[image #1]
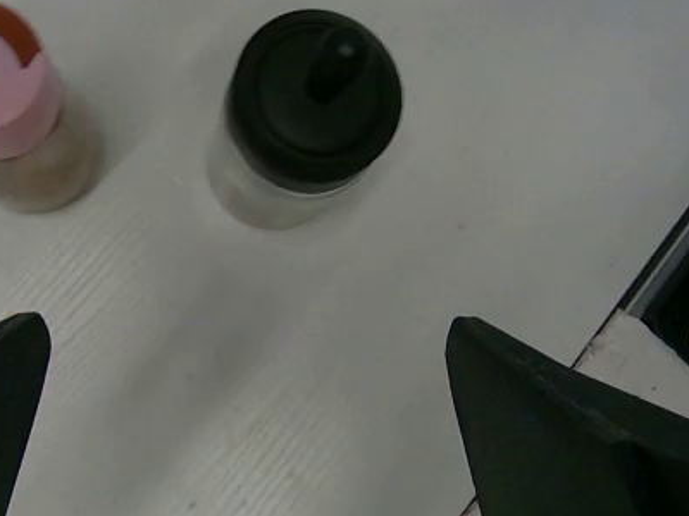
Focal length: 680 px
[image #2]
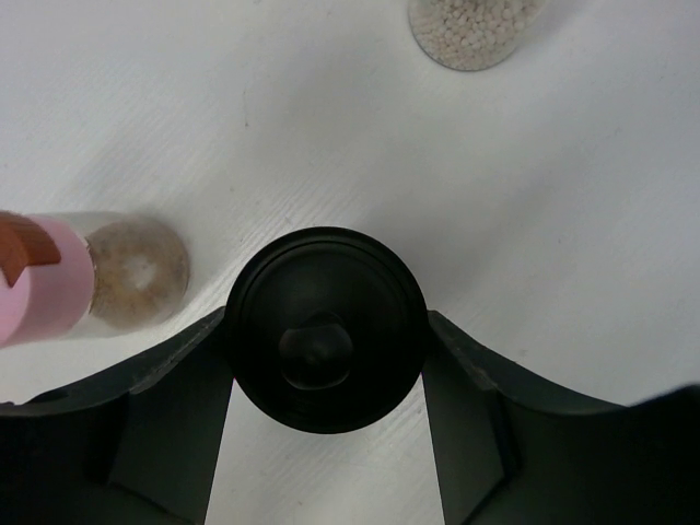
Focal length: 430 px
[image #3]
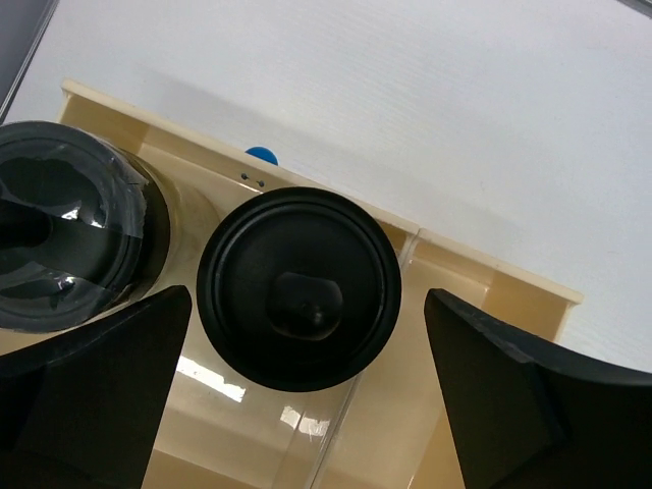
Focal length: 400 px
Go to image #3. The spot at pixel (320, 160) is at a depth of 9.1 in.
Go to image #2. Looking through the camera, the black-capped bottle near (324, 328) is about 4.1 in away.
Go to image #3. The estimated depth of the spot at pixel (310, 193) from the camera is 4.6 in.
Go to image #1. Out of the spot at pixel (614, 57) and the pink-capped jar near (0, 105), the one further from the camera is the spot at pixel (614, 57).
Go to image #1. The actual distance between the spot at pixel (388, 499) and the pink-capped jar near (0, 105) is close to 9.7 in.
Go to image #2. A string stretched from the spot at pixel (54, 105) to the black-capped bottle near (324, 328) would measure 8.9 in.
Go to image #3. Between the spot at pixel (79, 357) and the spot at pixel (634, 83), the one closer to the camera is the spot at pixel (79, 357).
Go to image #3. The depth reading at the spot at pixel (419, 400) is 9.1 in.
